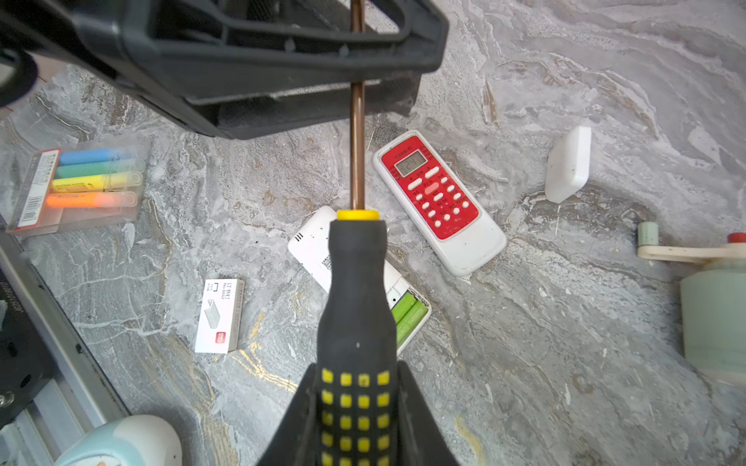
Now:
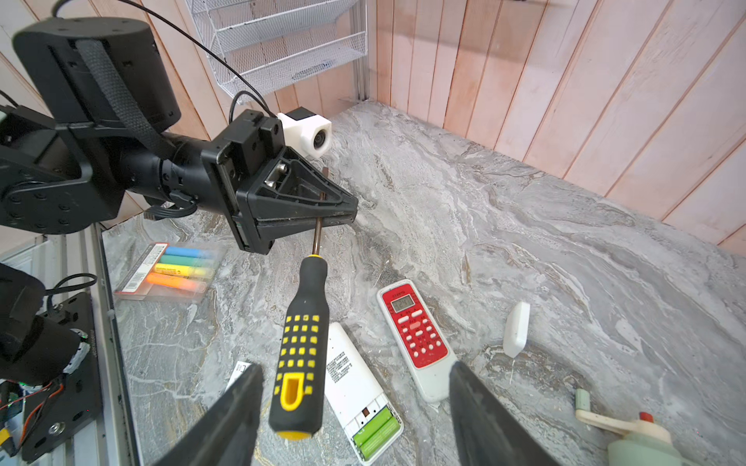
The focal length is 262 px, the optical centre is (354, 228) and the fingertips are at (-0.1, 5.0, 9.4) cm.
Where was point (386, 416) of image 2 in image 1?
[409, 302]
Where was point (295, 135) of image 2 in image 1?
out of view
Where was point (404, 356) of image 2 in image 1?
[421, 229]
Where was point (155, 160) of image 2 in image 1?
out of view
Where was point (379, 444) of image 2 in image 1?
[406, 333]
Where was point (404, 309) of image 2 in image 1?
[413, 170]
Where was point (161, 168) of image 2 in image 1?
out of view
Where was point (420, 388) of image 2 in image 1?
[447, 262]
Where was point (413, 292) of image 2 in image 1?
[423, 145]
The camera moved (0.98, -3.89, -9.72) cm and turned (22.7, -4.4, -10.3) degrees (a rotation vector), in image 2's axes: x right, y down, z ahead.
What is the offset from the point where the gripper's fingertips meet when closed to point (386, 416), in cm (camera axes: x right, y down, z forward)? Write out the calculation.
Same point in image 1: (409, 302)
Lens distortion: small, but non-square pixels can throw off triangulation
Depth: about 26.6 cm
Right of the camera: about 3.2 cm
Down from the camera: about 18.0 cm
Offset = (right, down, depth) - fingertips = (3.2, 18.0, 26.6) - (-0.1, 5.0, 9.4) = (3.3, 13.0, 17.2) cm
Would the fingertips close on that exact spot? no
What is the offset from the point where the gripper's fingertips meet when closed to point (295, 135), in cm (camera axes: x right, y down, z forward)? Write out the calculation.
Same point in image 1: out of view, so can't triangulate
Depth: about 25.8 cm
Right of the camera: about -5.8 cm
Down from the camera: about -8.6 cm
Offset = (right, down, depth) - fingertips = (-5.8, -8.6, 25.8) - (-0.1, 5.0, 9.4) = (-5.7, -13.6, 16.4) cm
Would the fingertips close on that exact spot? no
